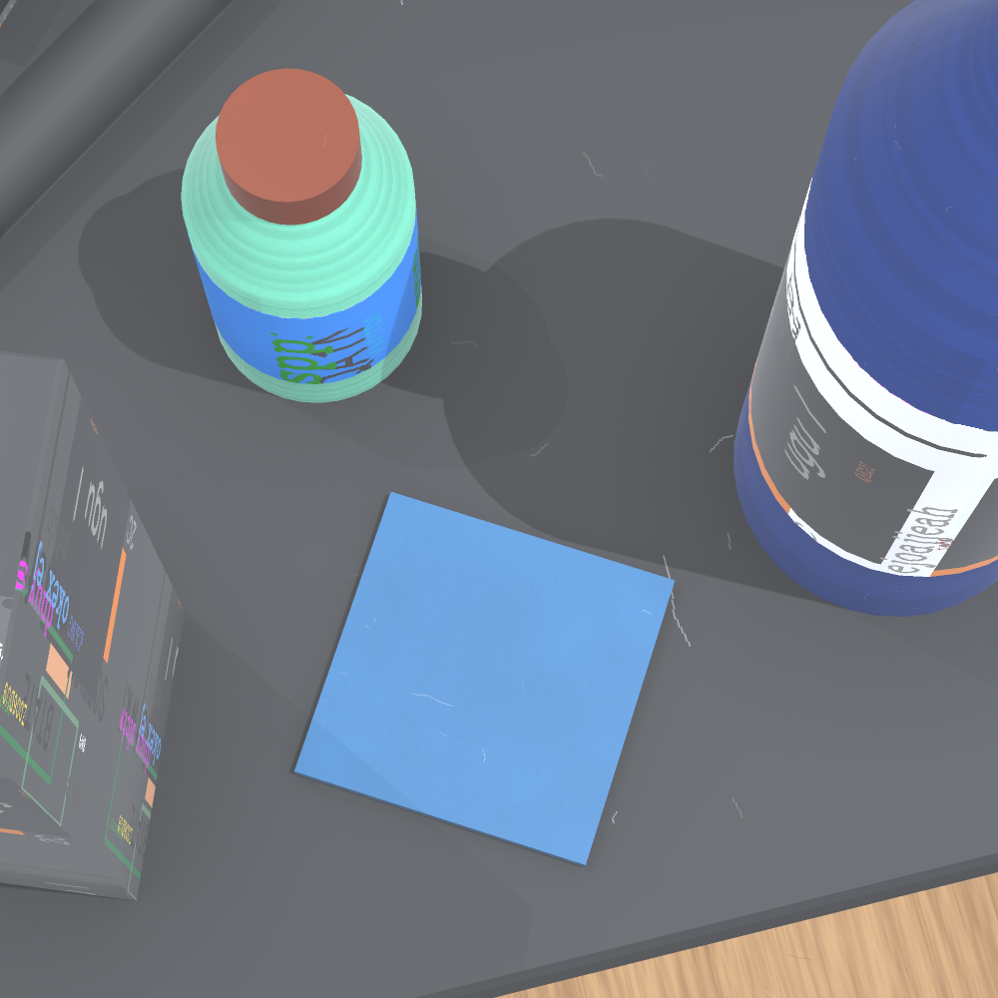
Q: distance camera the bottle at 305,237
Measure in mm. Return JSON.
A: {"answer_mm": 569}
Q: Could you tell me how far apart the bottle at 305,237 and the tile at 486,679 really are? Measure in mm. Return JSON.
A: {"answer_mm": 121}
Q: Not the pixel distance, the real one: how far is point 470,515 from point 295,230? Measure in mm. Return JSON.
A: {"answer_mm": 103}
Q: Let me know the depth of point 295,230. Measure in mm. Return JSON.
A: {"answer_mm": 567}
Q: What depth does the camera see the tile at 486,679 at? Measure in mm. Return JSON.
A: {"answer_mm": 628}
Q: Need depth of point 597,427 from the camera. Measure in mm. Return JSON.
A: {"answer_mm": 649}
